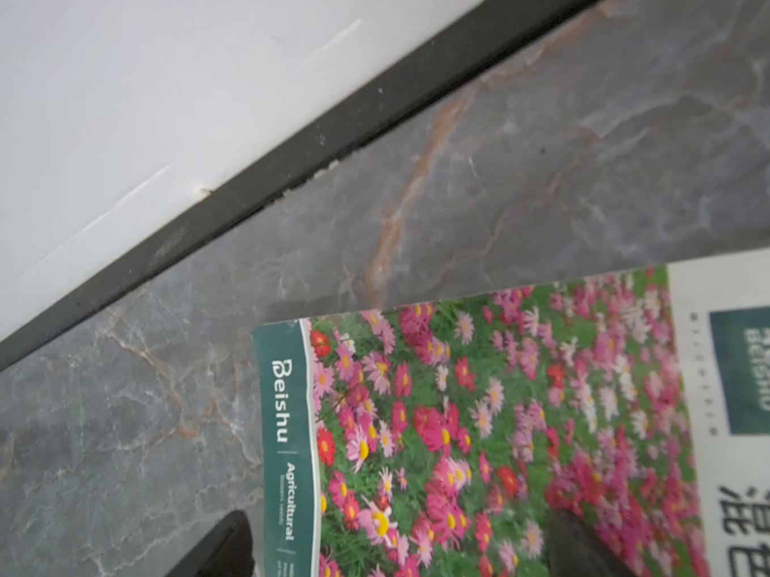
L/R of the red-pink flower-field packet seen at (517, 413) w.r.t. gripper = right
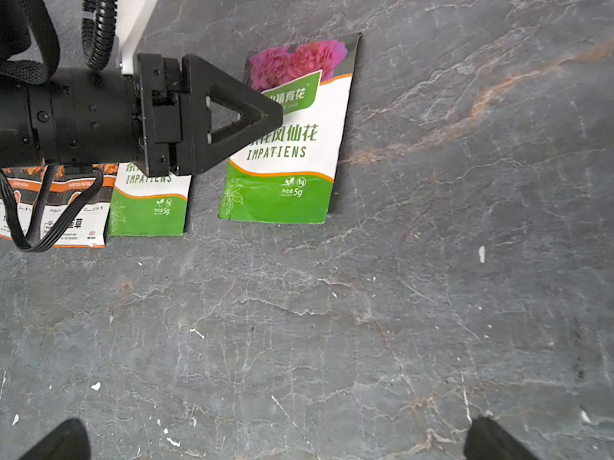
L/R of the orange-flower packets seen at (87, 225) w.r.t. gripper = left
